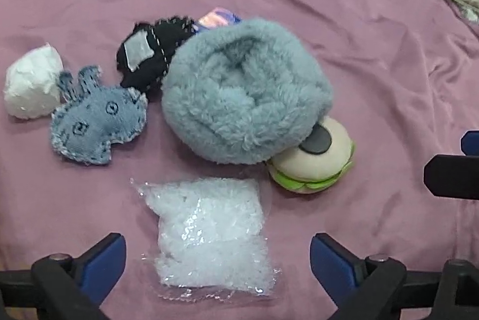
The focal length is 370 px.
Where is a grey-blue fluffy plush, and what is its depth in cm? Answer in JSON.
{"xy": [247, 93], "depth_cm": 19.0}
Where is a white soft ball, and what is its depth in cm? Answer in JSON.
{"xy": [34, 81], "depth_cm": 21.3}
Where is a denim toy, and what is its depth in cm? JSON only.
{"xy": [98, 123], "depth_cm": 21.9}
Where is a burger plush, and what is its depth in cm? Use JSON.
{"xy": [314, 162], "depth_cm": 21.6}
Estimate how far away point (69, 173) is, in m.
0.215
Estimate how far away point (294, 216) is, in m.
0.222
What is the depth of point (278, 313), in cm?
19.0
